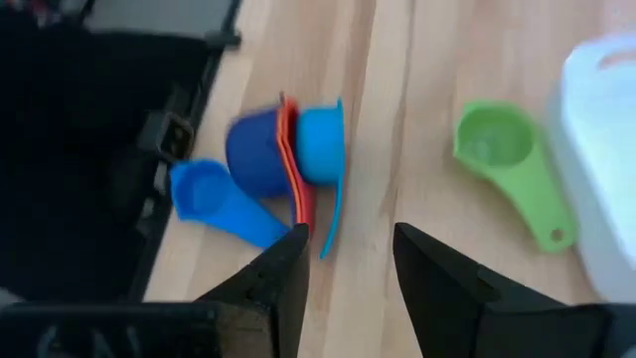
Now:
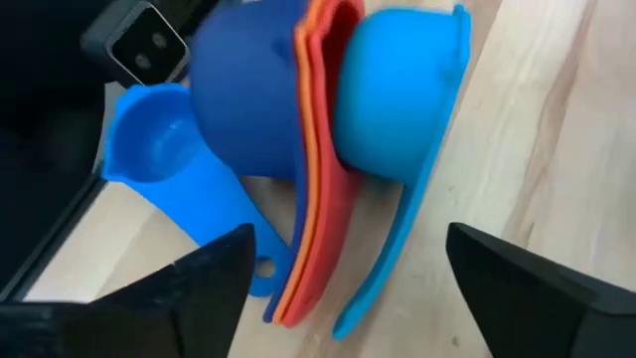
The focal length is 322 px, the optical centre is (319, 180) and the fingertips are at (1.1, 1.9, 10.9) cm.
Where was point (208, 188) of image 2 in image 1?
[242, 209]
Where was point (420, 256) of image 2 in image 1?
[351, 216]
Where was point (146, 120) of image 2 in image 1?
[191, 182]
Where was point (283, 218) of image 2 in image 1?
[282, 215]
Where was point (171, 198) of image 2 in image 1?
[223, 219]
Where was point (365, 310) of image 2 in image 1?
[332, 245]
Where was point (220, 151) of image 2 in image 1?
[246, 190]
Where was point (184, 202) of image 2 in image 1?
[232, 219]
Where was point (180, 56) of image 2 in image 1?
[190, 137]
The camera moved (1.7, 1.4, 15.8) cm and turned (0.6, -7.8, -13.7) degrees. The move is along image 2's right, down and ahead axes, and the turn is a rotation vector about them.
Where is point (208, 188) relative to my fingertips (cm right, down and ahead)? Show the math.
Match in image 1: (242, 209)
Lens distortion: small
Without the rotation = (242, 209) rotated by (-0.6, 7.8, 13.7) degrees = (282, 198)
Disparity in x = 282 - 208 = 74 px
Pixels from centre = 282 - 319 = -37 px
Depth = (focal length · move right - pixels from centre · move ahead) / disparity = (322 · 1.7 - (-37) · 15.8) / 74 = (547.4 - (-584.6)) / 74 = 1132 / 74 = 15.3 cm
Right of the camera = (x - centre x) · depth / focal length = (208 - 319) · 15.3 / 322 = -5.3 cm
Down from the camera = (y - centre y) · depth / focal length = (188 - 180) · 15.3 / 322 = 0.4 cm
Offset = (right, down, depth) - fingertips = (-5.3, 0.4, 15.3) - (1.1, 1.9, 10.9) = (-6.4, -1.5, 4.4) cm
Would the fingertips close on that exact spot? no
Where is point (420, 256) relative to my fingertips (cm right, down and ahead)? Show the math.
Match in image 1: (351, 216)
Lens distortion: small
Without the rotation = (351, 216) rotated by (-0.6, 7.8, 13.7) degrees = (386, 232)
Disparity in x = 386 - 420 = -34 px
Pixels from centre = 386 - 319 = 67 px
Depth = (focal length · move right - pixels from centre · move ahead) / disparity = (322 · 1.7 - 67 · 15.8) / (-34) = (547.4 - 1058.6) / (-34) = -511.2 / (-34) = 15.0 cm
Right of the camera = (x - centre x) · depth / focal length = (420 - 319) · 15.0 / 322 = 4.7 cm
Down from the camera = (y - centre y) · depth / focal length = (256 - 180) · 15.0 / 322 = 3.5 cm
Offset = (right, down, depth) - fingertips = (4.7, 3.5, 15.0) - (1.1, 1.9, 10.9) = (3.6, 1.6, 4.1) cm
Would the fingertips close on that exact spot? no
